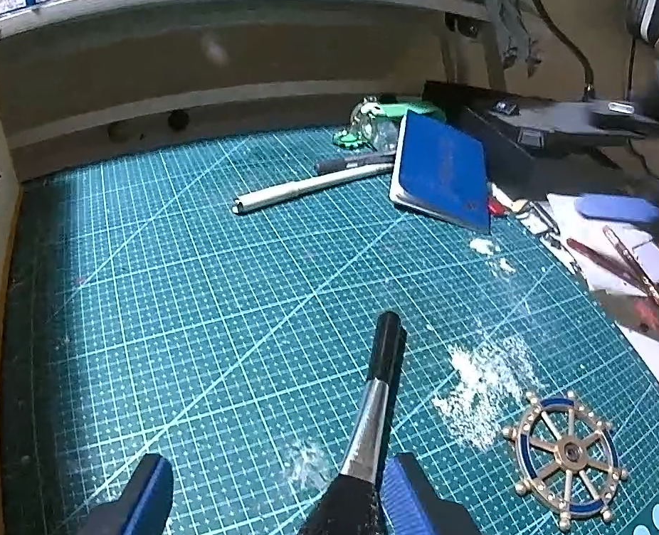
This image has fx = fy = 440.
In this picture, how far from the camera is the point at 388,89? 462 mm
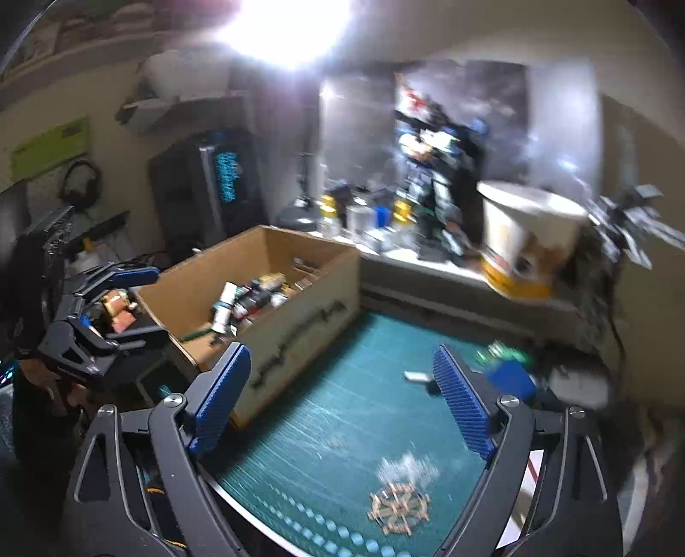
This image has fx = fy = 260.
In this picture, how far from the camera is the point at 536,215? 252 mm
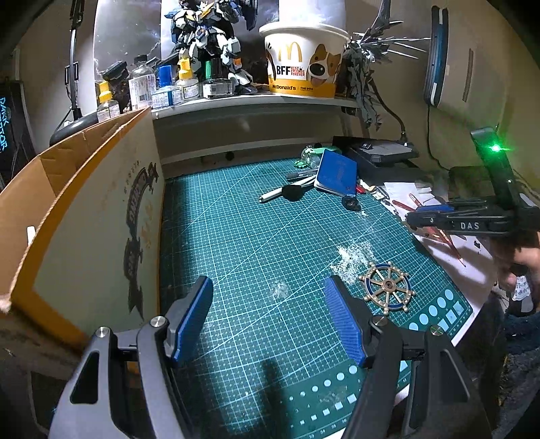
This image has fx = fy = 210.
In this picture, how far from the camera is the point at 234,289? 205 mm
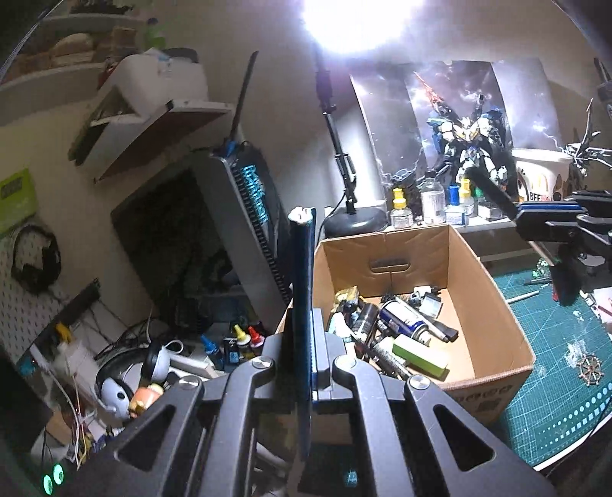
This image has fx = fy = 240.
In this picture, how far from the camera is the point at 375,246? 458 mm
